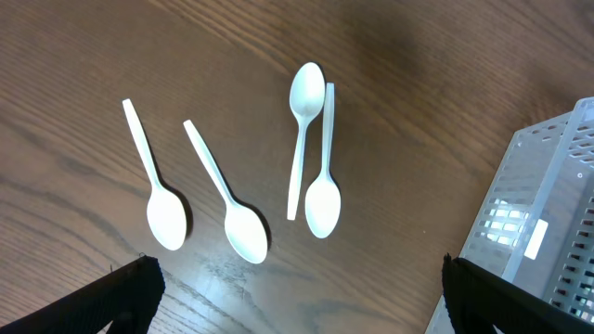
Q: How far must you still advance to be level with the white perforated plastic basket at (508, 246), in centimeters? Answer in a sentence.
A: Along the gripper's pointing direction, the white perforated plastic basket at (508, 246) lies ahead of the fingertips by 13.9cm.
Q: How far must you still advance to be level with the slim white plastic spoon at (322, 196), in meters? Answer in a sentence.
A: Projected onto the approach axis, the distance from the fingertips to the slim white plastic spoon at (322, 196) comes to 0.202m.
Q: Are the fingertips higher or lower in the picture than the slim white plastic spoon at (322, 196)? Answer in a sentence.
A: The fingertips are lower in the picture.
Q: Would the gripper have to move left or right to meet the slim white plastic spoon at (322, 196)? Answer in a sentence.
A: Compared with the jaws, the slim white plastic spoon at (322, 196) is off to the right.
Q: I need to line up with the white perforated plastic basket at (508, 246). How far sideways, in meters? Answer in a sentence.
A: The lateral move that lines the hand up with the white perforated plastic basket at (508, 246) is 0.188m right.
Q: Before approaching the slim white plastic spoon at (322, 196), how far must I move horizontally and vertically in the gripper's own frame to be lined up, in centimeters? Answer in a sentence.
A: Aligning the claw with the slim white plastic spoon at (322, 196) in the gripper's frame takes 2.5cm right and 9.5cm down.
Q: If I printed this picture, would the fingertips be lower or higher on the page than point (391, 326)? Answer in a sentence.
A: In the picture, the fingertips appear higher than point (391, 326).
